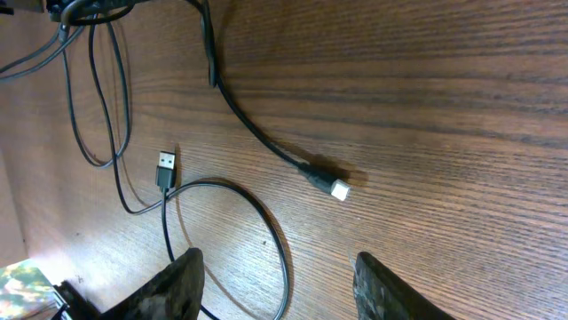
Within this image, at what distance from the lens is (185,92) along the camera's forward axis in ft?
0.687

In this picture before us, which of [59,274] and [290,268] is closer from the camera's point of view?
[290,268]

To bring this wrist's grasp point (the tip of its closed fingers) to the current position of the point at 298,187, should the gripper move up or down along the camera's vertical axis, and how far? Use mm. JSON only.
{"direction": "up", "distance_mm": 19}

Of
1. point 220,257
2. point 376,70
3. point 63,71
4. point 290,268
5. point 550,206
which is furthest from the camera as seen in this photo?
point 63,71

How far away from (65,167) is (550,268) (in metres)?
0.535

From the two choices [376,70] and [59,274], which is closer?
[376,70]

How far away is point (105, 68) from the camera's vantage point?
28.6cm

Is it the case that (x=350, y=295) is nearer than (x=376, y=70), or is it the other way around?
(x=376, y=70)

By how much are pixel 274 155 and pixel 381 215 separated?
0.067 meters

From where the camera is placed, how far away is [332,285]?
159 mm

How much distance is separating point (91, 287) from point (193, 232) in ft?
1.140

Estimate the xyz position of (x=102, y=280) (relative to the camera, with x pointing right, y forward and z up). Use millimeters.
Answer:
(-261, 417, -177)

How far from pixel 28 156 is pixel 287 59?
663 mm

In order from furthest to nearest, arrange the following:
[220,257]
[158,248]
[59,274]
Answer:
[59,274], [158,248], [220,257]

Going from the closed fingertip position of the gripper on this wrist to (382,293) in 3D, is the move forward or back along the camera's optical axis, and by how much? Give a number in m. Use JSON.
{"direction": "back", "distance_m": 0.025}

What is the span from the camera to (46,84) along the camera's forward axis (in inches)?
16.41

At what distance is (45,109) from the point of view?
0.442m

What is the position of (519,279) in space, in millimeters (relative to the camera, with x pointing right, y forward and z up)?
(87, 105, -44)

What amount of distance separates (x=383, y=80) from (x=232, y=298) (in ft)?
0.621

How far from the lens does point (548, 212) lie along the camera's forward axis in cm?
9.6

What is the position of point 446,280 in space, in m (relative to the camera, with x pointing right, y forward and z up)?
(0.070, 0.121, -0.051)

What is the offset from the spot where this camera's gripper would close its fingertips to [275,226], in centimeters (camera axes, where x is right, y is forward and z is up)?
(-0.3, 8.3, -0.6)

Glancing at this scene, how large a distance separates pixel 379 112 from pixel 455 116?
2.9 cm

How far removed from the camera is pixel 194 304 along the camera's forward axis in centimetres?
8.5

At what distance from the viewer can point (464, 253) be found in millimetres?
115

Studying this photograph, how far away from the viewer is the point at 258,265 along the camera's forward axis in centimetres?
19.5

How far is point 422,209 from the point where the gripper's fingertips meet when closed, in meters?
0.067
